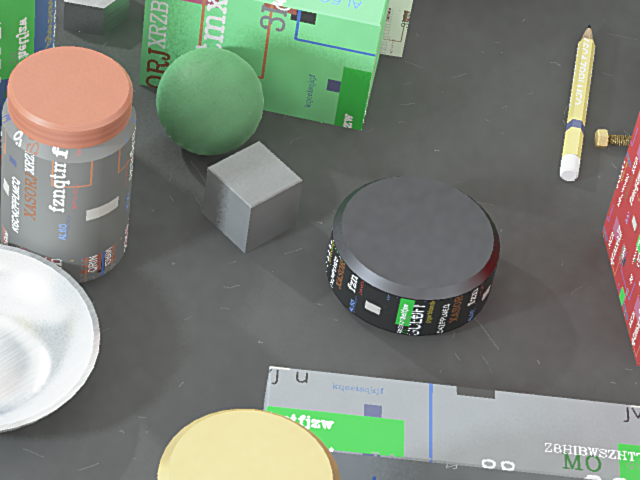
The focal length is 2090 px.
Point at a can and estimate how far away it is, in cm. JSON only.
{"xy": [412, 255], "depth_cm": 103.1}
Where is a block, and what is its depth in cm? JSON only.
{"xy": [252, 196], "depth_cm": 104.6}
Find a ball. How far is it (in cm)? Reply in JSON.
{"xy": [209, 101], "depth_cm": 107.1}
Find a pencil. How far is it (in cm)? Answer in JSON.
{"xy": [578, 107], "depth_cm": 116.0}
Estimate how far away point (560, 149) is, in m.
1.15
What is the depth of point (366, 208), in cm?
104.9
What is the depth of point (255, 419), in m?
0.85
